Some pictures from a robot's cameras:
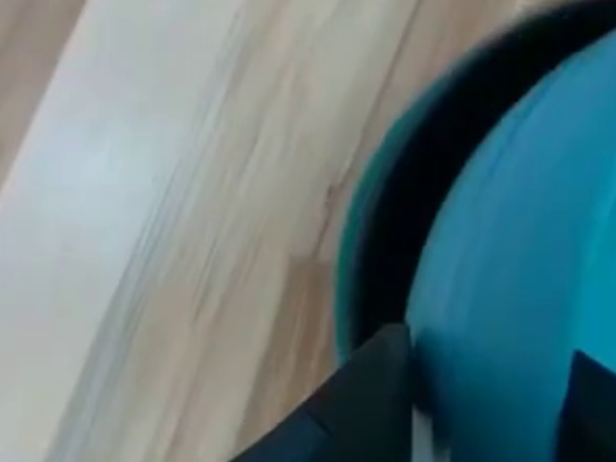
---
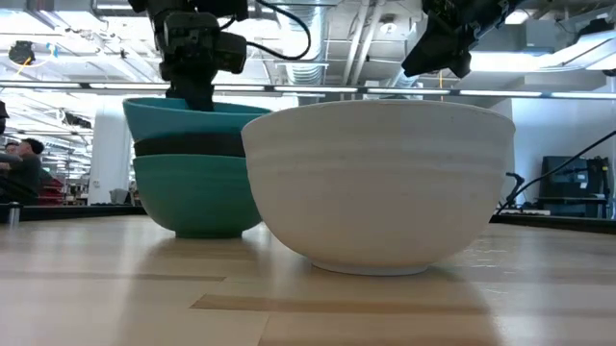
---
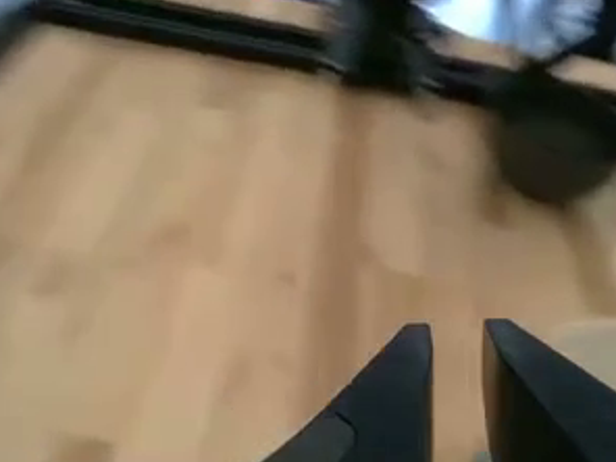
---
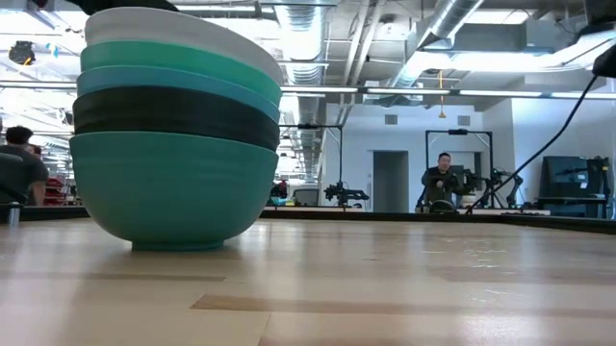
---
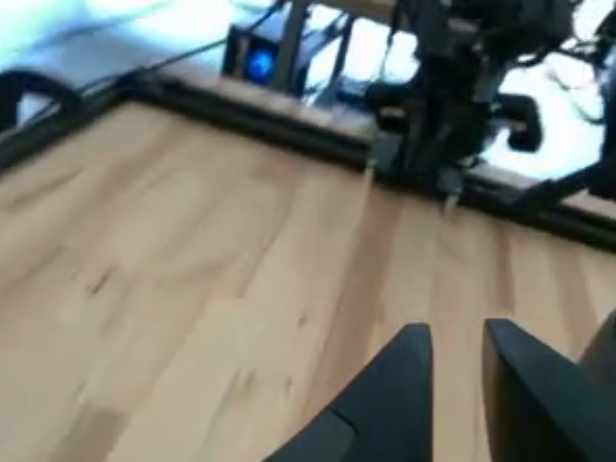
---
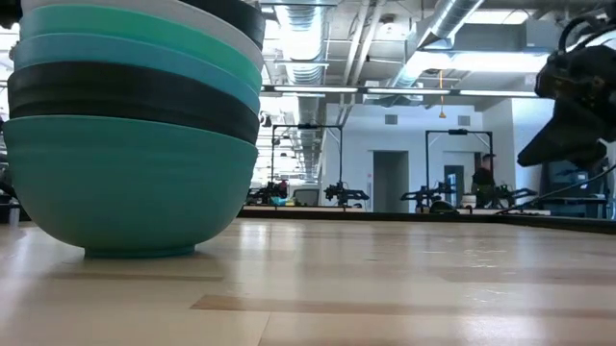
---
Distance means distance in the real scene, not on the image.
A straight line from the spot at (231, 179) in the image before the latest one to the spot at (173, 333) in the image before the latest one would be twenty-seven centimetres long.
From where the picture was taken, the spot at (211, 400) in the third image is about forty-two centimetres away.
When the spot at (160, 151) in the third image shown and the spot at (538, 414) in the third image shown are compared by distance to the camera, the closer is the spot at (538, 414) in the third image shown.
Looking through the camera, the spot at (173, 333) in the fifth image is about fifty-one centimetres away.
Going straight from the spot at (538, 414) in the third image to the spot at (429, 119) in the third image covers sixty-eight centimetres.
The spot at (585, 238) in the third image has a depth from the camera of sixty centimetres.
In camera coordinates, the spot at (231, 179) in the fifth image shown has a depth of seventy-five centimetres.
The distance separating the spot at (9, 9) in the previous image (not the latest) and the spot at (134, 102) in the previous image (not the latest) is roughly three hundred thirty-three centimetres.
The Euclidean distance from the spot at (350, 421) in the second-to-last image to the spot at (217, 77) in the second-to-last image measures ninety-seven centimetres.
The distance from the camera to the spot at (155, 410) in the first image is twenty-three centimetres.
